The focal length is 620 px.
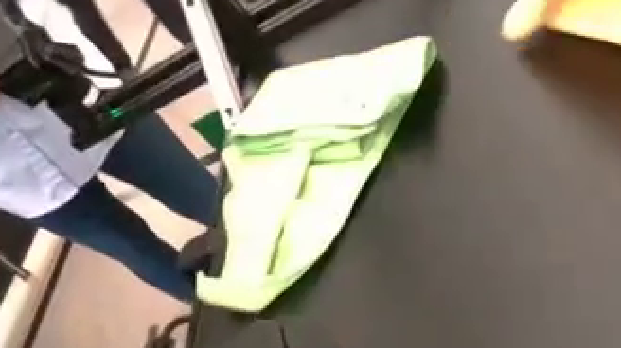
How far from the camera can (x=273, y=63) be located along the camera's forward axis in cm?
65.3

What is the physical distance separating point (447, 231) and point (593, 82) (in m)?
0.12

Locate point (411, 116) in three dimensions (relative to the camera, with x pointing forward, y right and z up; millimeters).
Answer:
(472, 71, 41)

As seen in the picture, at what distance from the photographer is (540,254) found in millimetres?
342

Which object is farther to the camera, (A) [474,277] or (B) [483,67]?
(B) [483,67]

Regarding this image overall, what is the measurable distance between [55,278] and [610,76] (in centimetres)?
253.6

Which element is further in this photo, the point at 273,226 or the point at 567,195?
the point at 273,226

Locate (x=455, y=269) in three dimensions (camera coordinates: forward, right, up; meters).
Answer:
(0.362, 0.081, -0.056)

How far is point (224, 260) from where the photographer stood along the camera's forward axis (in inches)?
17.93

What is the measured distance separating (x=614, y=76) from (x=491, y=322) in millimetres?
171

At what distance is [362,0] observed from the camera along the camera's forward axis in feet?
2.07

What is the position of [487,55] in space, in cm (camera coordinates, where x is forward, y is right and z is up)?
(47.2, 12.3, 8.2)

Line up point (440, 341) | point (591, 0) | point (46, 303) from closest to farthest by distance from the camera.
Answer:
1. point (440, 341)
2. point (591, 0)
3. point (46, 303)

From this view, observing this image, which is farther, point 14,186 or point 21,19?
point 14,186

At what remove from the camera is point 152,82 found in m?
0.76

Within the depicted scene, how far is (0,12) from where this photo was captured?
26.82 inches

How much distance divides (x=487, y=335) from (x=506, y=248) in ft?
0.18

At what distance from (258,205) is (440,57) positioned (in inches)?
7.13

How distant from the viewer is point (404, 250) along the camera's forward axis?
15.41 inches

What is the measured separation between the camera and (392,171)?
0.44 meters

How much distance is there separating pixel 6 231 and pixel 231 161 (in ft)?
7.88

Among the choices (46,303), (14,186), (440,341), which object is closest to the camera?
(440,341)

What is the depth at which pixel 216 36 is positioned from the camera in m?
0.64
